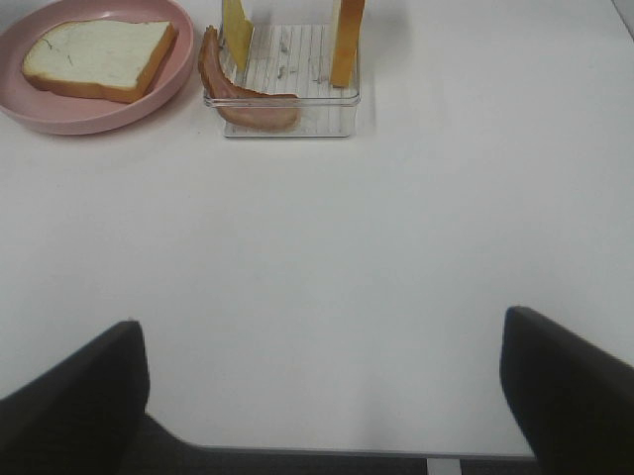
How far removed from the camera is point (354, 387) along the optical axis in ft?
1.026

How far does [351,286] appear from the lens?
0.351 metres

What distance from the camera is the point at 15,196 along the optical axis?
40.8 centimetres

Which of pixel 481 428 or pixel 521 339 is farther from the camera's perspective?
pixel 481 428

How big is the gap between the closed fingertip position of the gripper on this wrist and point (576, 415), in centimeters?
5.5

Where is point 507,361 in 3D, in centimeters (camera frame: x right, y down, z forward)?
(4.5, 3.4, 11.8)

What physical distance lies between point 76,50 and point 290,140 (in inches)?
9.27

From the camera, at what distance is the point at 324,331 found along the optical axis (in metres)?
0.334

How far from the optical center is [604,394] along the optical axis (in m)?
0.082

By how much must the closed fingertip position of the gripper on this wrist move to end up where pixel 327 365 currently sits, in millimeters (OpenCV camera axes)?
(6, 63, 200)

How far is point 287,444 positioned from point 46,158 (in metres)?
0.315

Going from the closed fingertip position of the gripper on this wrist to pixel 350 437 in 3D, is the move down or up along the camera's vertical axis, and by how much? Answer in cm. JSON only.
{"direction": "down", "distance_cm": 9.9}

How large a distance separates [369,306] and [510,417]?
10.7 centimetres

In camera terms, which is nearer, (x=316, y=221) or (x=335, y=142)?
(x=316, y=221)

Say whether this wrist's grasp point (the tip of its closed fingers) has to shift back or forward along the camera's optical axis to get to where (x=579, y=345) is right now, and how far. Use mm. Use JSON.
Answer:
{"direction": "back", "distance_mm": 24}

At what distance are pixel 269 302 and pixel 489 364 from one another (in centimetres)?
15.0

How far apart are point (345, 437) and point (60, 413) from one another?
0.796ft

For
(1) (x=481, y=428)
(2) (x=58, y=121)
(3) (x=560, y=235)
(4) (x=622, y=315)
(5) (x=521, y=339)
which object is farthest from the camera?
(2) (x=58, y=121)

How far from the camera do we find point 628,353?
318 mm

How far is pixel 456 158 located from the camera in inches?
16.28

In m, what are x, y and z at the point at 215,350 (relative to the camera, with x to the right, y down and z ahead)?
(-0.067, 0.087, 0.329)

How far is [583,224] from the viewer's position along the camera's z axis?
373 mm

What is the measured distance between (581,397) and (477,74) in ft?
1.408

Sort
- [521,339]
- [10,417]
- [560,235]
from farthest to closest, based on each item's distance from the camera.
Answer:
1. [560,235]
2. [521,339]
3. [10,417]

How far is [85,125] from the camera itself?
1.407 feet

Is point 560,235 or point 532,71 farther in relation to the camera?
point 532,71

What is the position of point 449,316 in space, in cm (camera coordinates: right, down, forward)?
(8.9, 6.5, 33.6)
